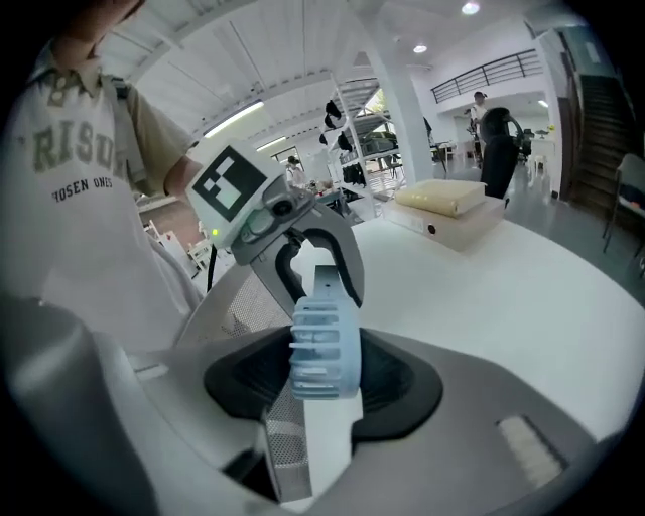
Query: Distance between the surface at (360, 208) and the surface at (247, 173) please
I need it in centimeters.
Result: 298.9 cm
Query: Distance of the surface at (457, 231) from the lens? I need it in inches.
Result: 10.2 in
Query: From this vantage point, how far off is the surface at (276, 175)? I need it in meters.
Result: 0.115 m
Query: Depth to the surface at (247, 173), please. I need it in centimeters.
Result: 10.8 cm
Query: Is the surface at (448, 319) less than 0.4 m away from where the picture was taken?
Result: yes
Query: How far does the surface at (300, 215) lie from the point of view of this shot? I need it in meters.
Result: 0.143 m
